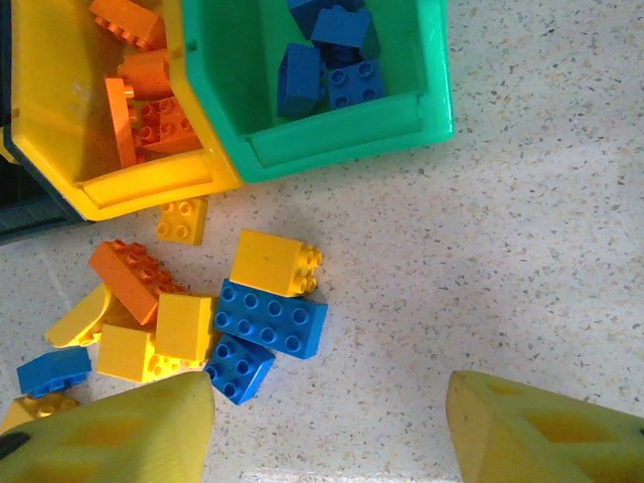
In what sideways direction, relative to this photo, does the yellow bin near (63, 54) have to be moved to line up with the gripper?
Right.
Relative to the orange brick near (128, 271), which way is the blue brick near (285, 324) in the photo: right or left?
Right.
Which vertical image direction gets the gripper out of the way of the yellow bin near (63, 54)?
Down.
